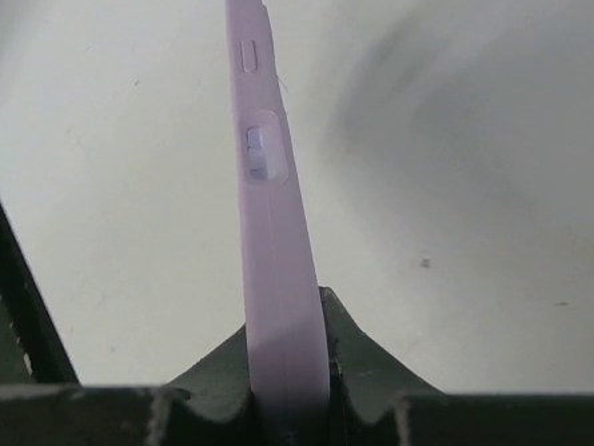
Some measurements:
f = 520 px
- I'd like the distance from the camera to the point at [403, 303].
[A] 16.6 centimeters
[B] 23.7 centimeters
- [B] 23.7 centimeters
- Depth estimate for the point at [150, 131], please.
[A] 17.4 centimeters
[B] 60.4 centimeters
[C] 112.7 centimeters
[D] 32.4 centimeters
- [D] 32.4 centimeters
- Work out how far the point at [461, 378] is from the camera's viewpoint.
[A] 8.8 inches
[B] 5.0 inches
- [A] 8.8 inches
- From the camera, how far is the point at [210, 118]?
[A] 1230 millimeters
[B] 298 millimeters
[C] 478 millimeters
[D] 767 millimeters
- [B] 298 millimeters
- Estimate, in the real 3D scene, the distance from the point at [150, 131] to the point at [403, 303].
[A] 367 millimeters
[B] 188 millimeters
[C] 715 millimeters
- [B] 188 millimeters
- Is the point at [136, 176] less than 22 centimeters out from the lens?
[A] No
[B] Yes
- [A] No
